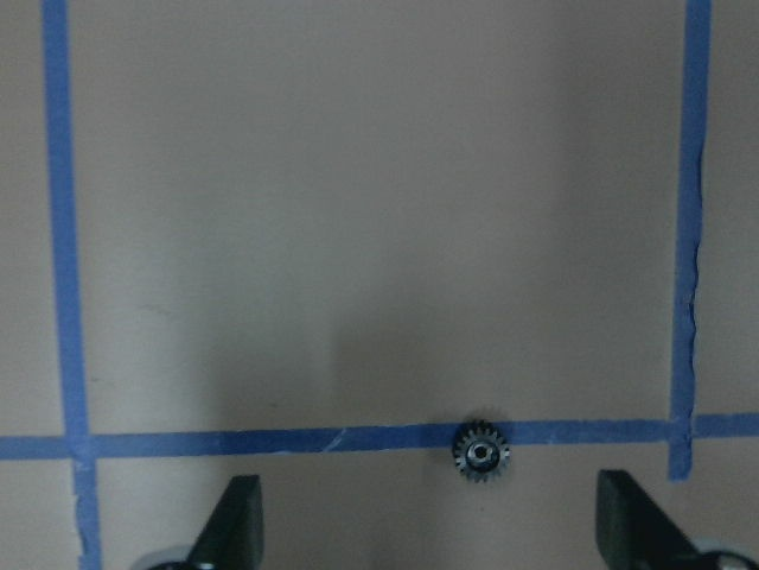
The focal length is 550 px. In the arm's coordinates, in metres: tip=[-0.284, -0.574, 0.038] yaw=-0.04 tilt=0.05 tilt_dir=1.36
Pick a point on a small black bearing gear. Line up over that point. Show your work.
Small black bearing gear: pixel (480, 451)
Spot straight below the gripper: (413, 420)
Gap right in the image ≈ 0.026 m
Gap up in the image ≈ -0.012 m
Image right, in the arm's axes = (cos(yaw), sin(yaw)) = (cos(-0.04), sin(-0.04)) = (0.999, -0.040)
Image up, in the arm's axes = (-sin(yaw), cos(yaw)) = (0.040, 0.999)
Move = gap right × image right + gap up × image up = 0.026 × (0.999, -0.040) + (-0.012) × (0.040, 0.999) = (0.025, -0.013) m
Target = tip + move = (-0.284, -0.574) + (0.025, -0.013) = (-0.259, -0.587) m
Distance to move = √(0.025² + (-0.013)²) = 0.028 m
Lined up before the move (within 0.02 m)? 0.028 ≥ 0.02, so no
